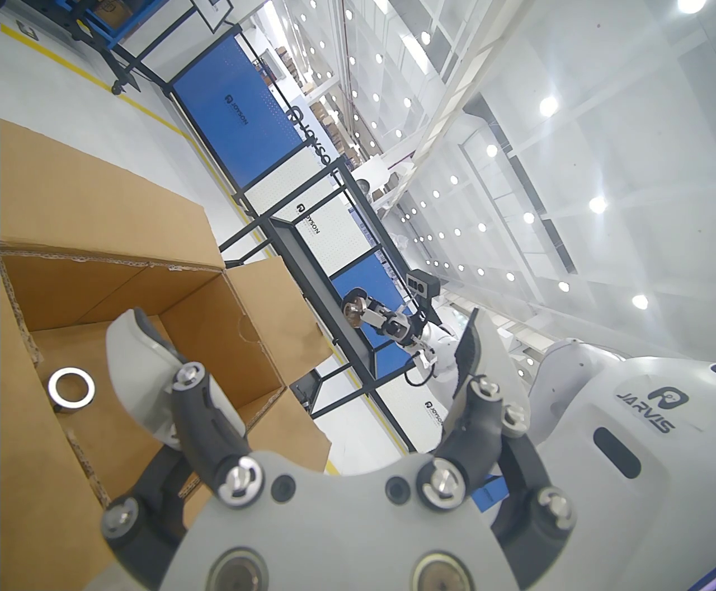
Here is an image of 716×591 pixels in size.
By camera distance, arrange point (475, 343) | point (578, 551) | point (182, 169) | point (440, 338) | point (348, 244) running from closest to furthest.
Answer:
point (475, 343)
point (578, 551)
point (440, 338)
point (182, 169)
point (348, 244)

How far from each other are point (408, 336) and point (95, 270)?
0.477 meters

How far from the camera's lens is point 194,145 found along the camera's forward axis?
9.176 feet

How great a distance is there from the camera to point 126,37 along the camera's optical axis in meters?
2.081

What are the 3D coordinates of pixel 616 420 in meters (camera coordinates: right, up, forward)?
(0.311, -0.136, 0.279)

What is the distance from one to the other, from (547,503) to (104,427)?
42.7cm

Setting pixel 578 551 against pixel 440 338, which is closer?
pixel 578 551

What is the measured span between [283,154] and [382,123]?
3581 mm

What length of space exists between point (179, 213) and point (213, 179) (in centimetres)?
285.4

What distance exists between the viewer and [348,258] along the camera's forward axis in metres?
3.058

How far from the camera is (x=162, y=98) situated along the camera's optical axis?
2.712 m

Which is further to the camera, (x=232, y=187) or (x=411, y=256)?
(x=411, y=256)

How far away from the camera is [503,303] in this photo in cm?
613.4

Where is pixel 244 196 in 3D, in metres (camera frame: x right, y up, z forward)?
(-1.101, 1.170, 2.990)

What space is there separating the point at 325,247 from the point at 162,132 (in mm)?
1831

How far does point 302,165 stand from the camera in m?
2.958

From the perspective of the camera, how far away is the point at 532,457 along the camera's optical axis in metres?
0.072

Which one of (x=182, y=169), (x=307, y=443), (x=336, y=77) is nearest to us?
(x=307, y=443)

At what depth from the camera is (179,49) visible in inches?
99.88

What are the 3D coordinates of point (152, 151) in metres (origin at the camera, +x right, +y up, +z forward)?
(-1.442, 1.124, 1.947)

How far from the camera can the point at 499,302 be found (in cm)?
617.9

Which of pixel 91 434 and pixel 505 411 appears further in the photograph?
pixel 91 434

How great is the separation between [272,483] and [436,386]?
62.1 centimetres
